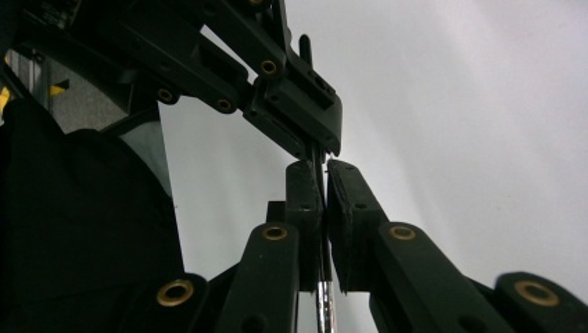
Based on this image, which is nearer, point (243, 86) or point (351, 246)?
point (351, 246)

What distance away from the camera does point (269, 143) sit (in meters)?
0.214

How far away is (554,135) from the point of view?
17.6 centimetres

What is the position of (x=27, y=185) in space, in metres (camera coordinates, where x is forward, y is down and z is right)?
(0.235, 0.015, -0.209)

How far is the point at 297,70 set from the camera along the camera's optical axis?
109mm

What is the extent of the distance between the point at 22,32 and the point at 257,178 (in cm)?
13.8

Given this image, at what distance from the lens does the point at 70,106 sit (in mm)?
1080

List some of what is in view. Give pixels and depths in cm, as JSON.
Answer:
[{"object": "rod", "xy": [325, 305], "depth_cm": 8.8}]

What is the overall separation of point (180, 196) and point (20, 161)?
0.145 m

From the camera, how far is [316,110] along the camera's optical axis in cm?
11.7

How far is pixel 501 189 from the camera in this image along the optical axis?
0.572ft

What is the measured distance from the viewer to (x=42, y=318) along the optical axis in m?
0.205

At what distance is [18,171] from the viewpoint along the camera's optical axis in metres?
0.238

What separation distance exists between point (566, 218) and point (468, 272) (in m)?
0.061

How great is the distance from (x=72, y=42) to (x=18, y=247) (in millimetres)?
196

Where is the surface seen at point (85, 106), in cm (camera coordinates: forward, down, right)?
(106.2, -21.3, -73.9)

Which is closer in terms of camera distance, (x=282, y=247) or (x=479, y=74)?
(x=282, y=247)

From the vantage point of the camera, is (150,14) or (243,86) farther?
(243,86)
